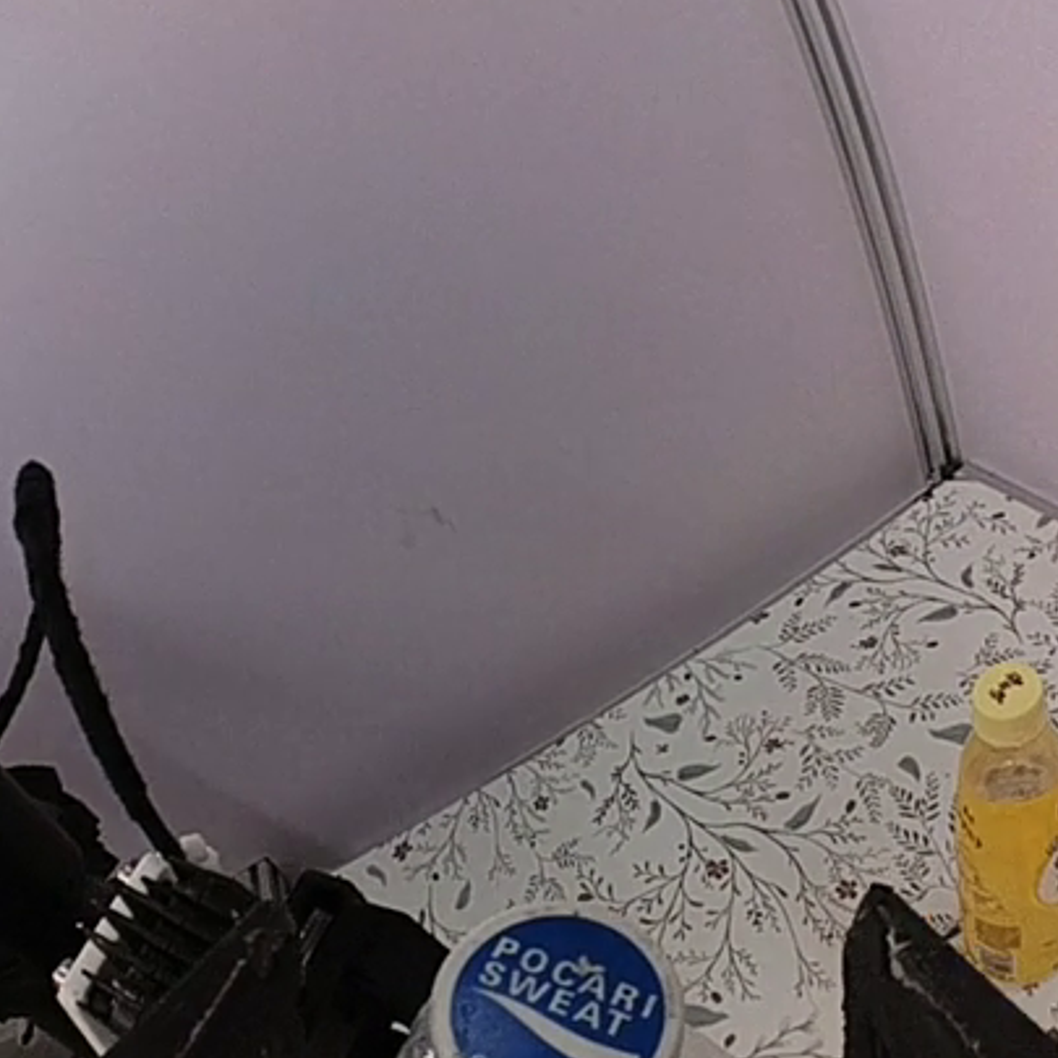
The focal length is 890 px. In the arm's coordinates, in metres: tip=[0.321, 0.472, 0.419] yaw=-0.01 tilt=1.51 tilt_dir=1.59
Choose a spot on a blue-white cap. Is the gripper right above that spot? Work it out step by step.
Blue-white cap: at (565, 1014)
Spot straight below the gripper: (580, 952)
Gap right in the image ~ -0.003 m
Gap up in the image ~ -0.007 m
Image right, in the arm's axes = (cos(yaw), sin(yaw)) = (cos(-0.01), sin(-0.01)) = (1.000, -0.010)
Image up, in the arm's axes = (-sin(yaw), cos(yaw)) = (0.010, 1.000)
Move = gap right * image right + gap up * image up = -0.003 * (1.000, -0.010) + (-0.007) * (0.010, 1.000) = (-0.003, -0.007) m
Goal = tip + move = (0.321, 0.472) + (-0.003, -0.007) = (0.318, 0.465) m
Distance to move = sqrt((-0.003)**2 + (-0.007)**2) = 0.008 m
Lined up (within 0.02 m)? 0.008 < 0.02, so yes
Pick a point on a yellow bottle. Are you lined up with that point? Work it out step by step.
Yellow bottle: at (1014, 858)
Spot straight below the gripper: (580, 952)
Gap right in the image ~ 0.095 m
Gap up in the image ~ 0.151 m
Image right, in the arm's axes = (cos(yaw), sin(yaw)) = (cos(-0.01), sin(-0.01)) = (1.000, -0.010)
Image up, in the arm's axes = (-sin(yaw), cos(yaw)) = (0.010, 1.000)
Move = gap right * image right + gap up * image up = 0.095 * (1.000, -0.010) + 0.151 * (0.010, 1.000) = (0.097, 0.150) m
Goal = tip + move = (0.321, 0.472) + (0.097, 0.150) = (0.418, 0.622) m
Distance to move = sqrt(0.097**2 + 0.150**2) = 0.179 m
Lined up (within 0.02 m)? 0.179 >= 0.02, so no
